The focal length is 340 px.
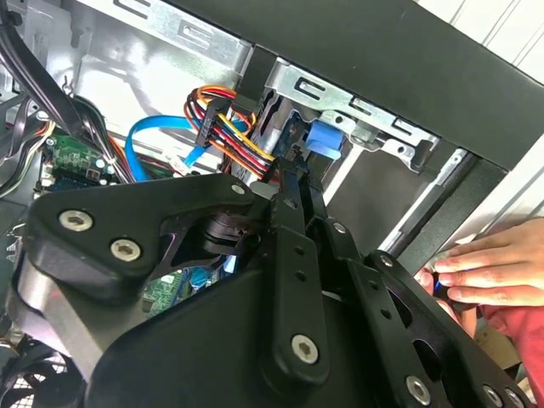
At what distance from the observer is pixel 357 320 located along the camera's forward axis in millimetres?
84

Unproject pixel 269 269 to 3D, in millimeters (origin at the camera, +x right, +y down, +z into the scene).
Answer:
(0, 16, 84)

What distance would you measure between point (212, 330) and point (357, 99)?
10.8cm

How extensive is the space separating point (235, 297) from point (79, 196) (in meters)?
0.04

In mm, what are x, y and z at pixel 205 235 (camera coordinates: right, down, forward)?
(-21, 10, 108)

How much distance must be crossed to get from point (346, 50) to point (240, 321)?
10.2 centimetres

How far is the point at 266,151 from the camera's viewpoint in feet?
0.55

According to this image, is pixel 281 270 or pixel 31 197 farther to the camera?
pixel 31 197

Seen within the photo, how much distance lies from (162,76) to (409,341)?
0.28 meters

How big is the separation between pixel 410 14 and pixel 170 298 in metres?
0.38

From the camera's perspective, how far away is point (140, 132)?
31.0 centimetres

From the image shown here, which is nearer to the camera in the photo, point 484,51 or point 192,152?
point 484,51

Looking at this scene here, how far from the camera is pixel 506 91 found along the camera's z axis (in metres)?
0.14

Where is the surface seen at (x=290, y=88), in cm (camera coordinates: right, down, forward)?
(0.8, -4.5, 13.3)

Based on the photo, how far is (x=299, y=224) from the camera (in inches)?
4.36

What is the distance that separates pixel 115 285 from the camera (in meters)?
0.07

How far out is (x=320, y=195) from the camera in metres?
0.15

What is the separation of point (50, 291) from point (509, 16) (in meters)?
0.38

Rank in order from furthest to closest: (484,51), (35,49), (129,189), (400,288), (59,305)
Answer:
1. (35,49)
2. (484,51)
3. (400,288)
4. (129,189)
5. (59,305)

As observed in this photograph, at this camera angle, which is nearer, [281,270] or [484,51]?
[281,270]

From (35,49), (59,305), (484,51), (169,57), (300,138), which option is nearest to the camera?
(59,305)

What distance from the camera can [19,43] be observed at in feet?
0.50

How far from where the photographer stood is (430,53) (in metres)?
0.13
